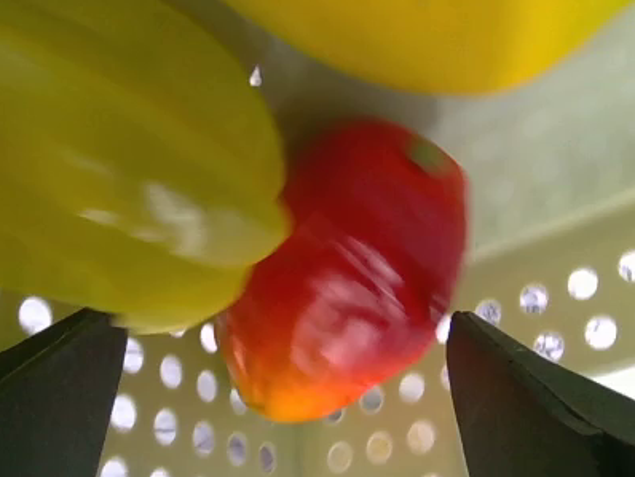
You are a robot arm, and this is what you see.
Relative to the camera, pixel (x=548, y=399) sits at a depth of 8.8 cm.
From where the picture was taken, pixel (x=481, y=31) is about 9.5 cm away.
The actual distance between pixel (x=78, y=345) and pixel (x=208, y=203) is close to 4.1 cm.
The 3D distance between pixel (x=548, y=399) and pixel (x=481, y=31) comes to 5.5 cm.
Relative to the camera, pixel (x=208, y=203) sits at a depth of 10.1 cm.
The estimated depth of pixel (x=114, y=24) from the camera is 9.8 cm.
The picture puts pixel (x=297, y=80) at a depth of 13.6 cm.
